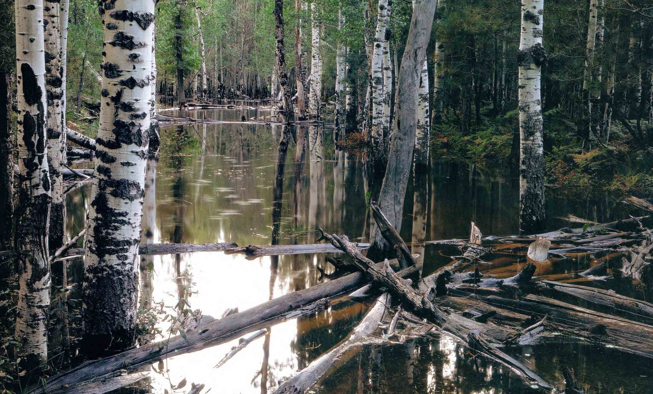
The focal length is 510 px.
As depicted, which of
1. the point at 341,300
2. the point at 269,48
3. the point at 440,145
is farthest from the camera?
the point at 269,48

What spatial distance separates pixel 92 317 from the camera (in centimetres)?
473

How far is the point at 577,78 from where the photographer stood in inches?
655

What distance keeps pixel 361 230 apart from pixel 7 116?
21.3ft

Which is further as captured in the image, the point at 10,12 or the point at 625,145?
the point at 625,145

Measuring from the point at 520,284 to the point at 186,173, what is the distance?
1222cm

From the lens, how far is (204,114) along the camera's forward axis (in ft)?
155

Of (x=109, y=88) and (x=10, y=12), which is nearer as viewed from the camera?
(x=109, y=88)

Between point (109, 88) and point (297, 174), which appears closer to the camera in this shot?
point (109, 88)

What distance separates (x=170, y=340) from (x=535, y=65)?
27.0ft

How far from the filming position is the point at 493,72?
27.3 m

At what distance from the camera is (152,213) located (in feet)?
36.4

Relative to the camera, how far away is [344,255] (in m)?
8.76

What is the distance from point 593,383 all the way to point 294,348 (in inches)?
111

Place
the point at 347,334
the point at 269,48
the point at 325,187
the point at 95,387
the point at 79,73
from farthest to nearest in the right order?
the point at 269,48 > the point at 79,73 > the point at 325,187 > the point at 347,334 > the point at 95,387

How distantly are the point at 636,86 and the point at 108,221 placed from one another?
64.9ft

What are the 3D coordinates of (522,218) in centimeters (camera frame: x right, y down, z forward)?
(385, 42, 1011)

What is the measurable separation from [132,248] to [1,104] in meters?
4.55

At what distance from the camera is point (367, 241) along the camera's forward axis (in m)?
9.75

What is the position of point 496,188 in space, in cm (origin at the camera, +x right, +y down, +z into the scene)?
(517, -25, 1565)

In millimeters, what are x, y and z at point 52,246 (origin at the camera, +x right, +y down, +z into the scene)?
(-3816, 687, 7172)

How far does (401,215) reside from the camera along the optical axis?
8.22 m

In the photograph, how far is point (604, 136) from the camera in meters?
18.0
